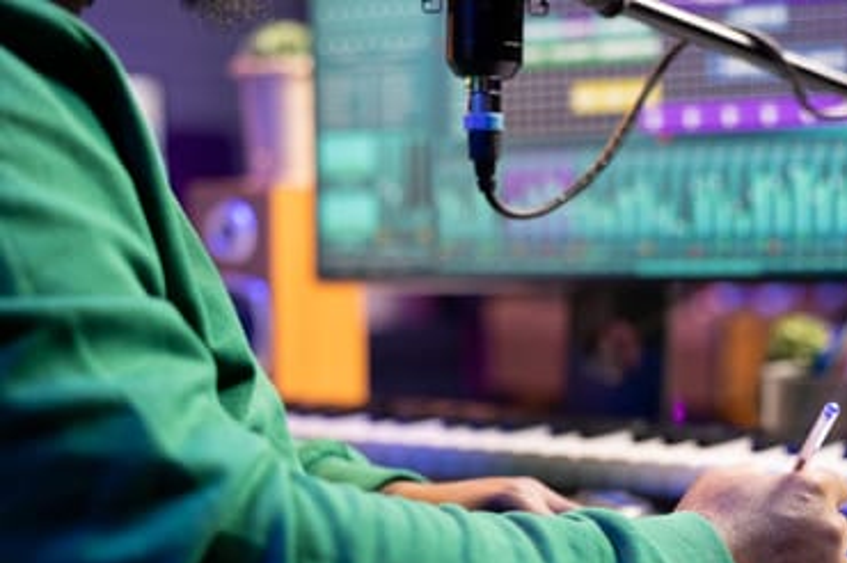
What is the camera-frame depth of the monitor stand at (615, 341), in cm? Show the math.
Edges: (615, 280), (615, 417)
Real size parallel to the image plane ≈ 16.0 cm
Apparent size = 417 - 280 = 137 px
Focal length ≈ 1350 px
Depth = focal length · real size / apparent size = 1350 · 16.0 / 137 = 157.7 cm
